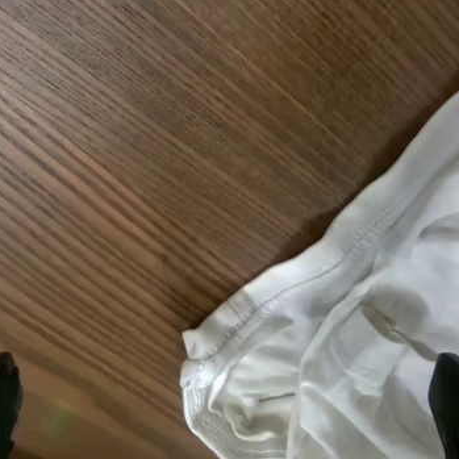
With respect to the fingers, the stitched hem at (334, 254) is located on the right.
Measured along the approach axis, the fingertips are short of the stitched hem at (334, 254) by 0.072 metres.
